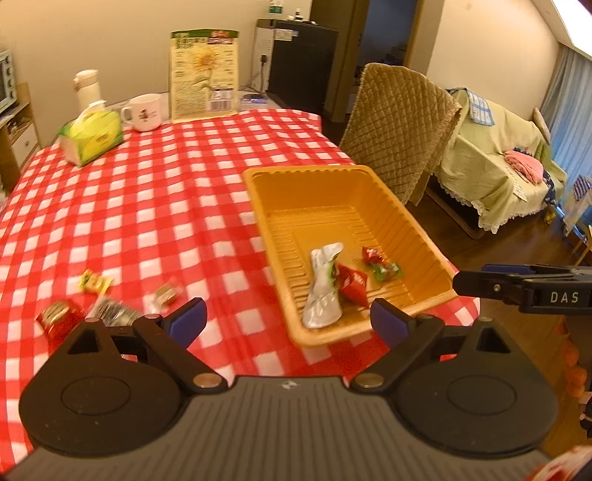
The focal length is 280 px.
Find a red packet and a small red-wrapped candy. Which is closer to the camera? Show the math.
Red packet: pixel (352, 281), depth ≈ 31.5 cm
Small red-wrapped candy: pixel (62, 316), depth ≈ 22.0 cm
Compare the depths: 22.0 < 31.5
Closer to the camera: small red-wrapped candy
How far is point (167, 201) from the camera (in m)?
0.421
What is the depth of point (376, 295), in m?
0.341
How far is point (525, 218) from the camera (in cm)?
218.0
